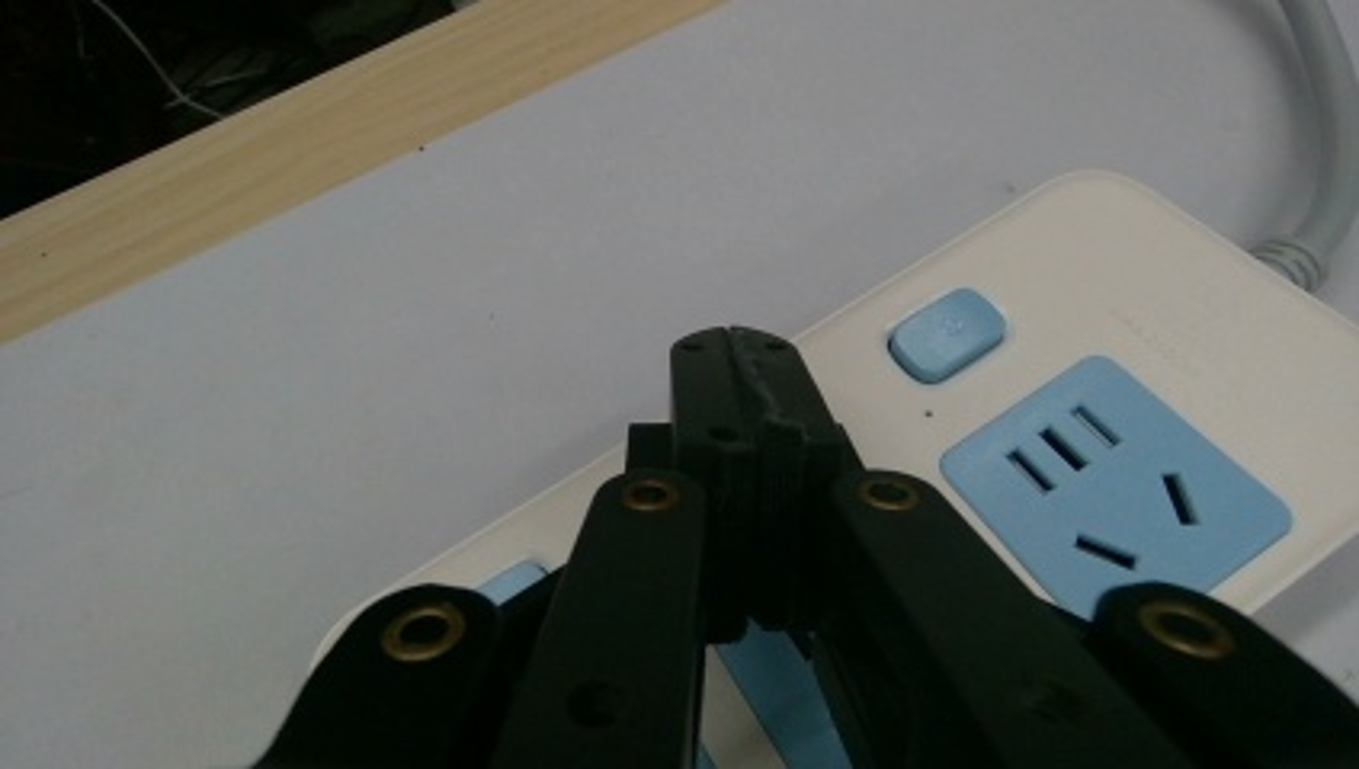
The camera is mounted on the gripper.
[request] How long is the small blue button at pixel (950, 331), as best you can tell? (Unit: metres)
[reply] About 0.018 metres.
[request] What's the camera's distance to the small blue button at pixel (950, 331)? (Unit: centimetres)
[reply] About 11.5 centimetres.
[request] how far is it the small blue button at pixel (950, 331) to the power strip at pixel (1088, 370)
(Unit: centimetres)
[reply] About 2.2 centimetres.
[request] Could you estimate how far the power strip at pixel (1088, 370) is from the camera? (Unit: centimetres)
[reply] About 10.9 centimetres.
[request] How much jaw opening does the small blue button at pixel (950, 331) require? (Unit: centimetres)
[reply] About 1.2 centimetres.
